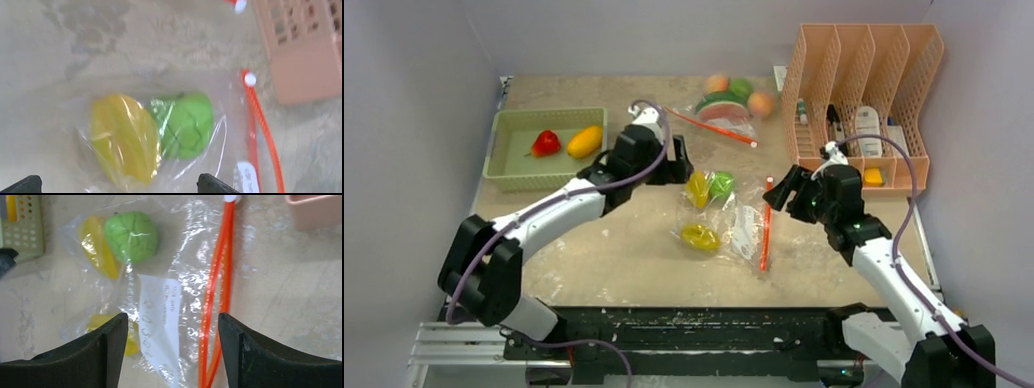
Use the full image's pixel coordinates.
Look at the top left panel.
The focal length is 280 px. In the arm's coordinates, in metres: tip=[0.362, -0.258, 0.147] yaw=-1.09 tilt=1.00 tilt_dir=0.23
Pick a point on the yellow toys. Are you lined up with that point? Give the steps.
Yellow toys: pixel (124, 138)
Spot straight below the gripper: (71, 174)
Gap right in the image ~ 0.033 m
Gap up in the image ~ 0.031 m
Image right, in the arm's axes = (cos(yaw), sin(yaw)) = (cos(-1.09), sin(-1.09)) = (0.462, -0.887)
Image up, in the arm's axes = (-sin(yaw), cos(yaw)) = (0.887, 0.462)
Move = gap right * image right + gap up * image up = 0.033 * (0.462, -0.887) + 0.031 * (0.887, 0.462) = (0.043, -0.015) m
Target = tip + move = (0.362, -0.258) + (0.043, -0.015) = (0.405, -0.273) m
Distance to move = sqrt(0.043**2 + (-0.015)**2) = 0.046 m
Lined up (within 0.02 m)? 0.046 >= 0.02, so no
